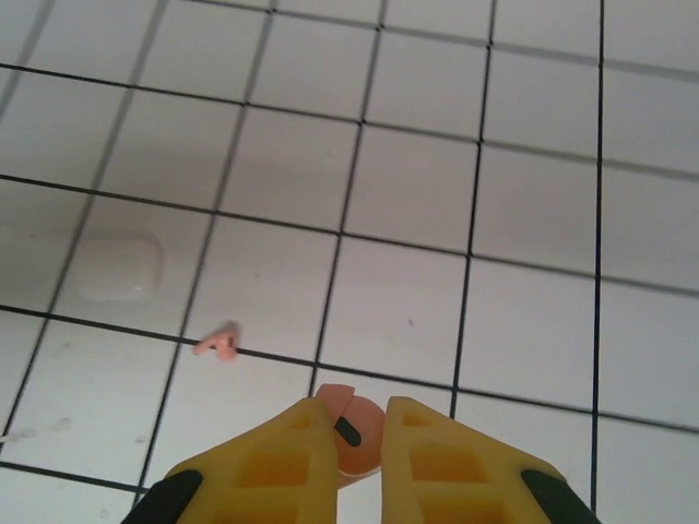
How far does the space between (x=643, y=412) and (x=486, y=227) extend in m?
0.171

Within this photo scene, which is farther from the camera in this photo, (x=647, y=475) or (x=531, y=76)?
(x=531, y=76)

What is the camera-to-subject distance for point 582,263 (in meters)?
0.330

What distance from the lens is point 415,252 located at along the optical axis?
330mm

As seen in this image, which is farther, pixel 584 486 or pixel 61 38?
pixel 61 38

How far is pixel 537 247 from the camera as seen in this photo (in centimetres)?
33.3

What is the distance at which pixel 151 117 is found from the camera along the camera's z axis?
0.358m

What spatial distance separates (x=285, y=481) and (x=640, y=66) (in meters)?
0.463

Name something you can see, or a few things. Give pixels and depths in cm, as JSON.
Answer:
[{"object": "salmon-pink earbud", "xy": [365, 433], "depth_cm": 8.6}]

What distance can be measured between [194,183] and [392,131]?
166 mm

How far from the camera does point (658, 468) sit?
292mm

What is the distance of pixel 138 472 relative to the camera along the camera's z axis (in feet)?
0.937

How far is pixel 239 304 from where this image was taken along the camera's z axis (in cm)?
31.8

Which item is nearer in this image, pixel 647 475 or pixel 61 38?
pixel 647 475

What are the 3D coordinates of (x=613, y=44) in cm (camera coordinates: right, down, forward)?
(23.9, -20.1, 38.6)

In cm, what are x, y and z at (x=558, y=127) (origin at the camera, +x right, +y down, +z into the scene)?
(17.7, -11.8, 36.2)

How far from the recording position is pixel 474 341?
0.313 metres

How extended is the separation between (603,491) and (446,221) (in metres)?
0.216
